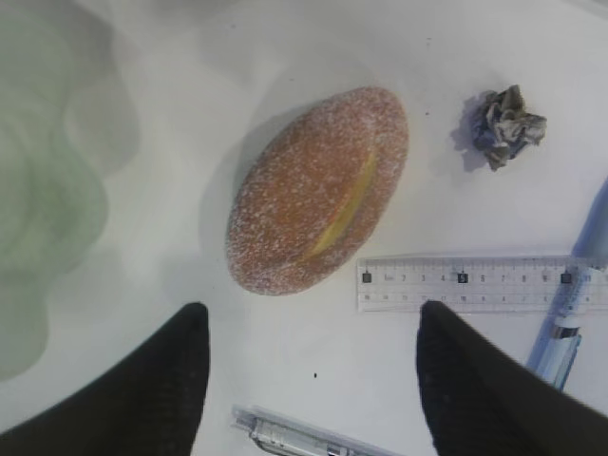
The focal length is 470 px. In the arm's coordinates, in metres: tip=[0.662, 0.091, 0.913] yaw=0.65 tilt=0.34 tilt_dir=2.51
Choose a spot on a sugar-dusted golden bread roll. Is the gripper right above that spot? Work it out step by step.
Sugar-dusted golden bread roll: at (315, 194)
Spot straight below the gripper: (329, 276)
Error right in the image ≈ -0.006 m
Error up in the image ≈ 0.036 m
Image right, in the arm's axes = (cos(yaw), sin(yaw)) = (cos(0.65), sin(0.65)) = (0.796, 0.605)
Image up, in the arm's axes = (-sin(yaw), cos(yaw)) = (-0.605, 0.796)
Move = error right * image right + error up * image up = -0.006 * (0.796, 0.605) + 0.036 * (-0.605, 0.796) = (-0.027, 0.025) m
Goal = tip + move = (0.662, 0.091) + (-0.027, 0.025) = (0.635, 0.116) m
Length of the move = sqrt((-0.027)^2 + 0.025^2) = 0.037 m
Lined up (within 0.02 m)? 0.037 >= 0.02, so no
